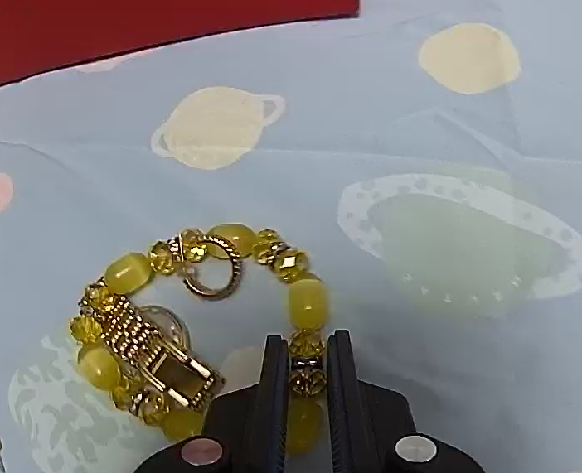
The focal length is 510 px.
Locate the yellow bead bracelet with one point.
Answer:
[175, 324]

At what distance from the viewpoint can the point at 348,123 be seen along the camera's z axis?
0.510 feet

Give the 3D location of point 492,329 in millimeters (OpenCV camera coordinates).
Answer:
(51, 24, 121)

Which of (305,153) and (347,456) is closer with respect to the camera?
(347,456)

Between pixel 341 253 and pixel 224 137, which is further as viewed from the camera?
pixel 224 137

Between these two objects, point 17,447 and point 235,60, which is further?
point 235,60

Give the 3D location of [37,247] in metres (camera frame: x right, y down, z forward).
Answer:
(-0.086, 0.004, 0.160)

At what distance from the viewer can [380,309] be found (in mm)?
129

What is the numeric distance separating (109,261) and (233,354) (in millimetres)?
51

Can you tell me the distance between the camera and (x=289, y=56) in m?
0.173

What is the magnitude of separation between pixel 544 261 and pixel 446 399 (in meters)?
0.045

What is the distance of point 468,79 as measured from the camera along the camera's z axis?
0.154m

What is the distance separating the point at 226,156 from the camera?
15.9 cm

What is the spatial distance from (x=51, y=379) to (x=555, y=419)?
139mm

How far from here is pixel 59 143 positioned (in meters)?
0.178

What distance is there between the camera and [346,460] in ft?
0.263

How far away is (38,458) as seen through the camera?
0.128 meters

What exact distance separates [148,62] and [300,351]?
128 millimetres
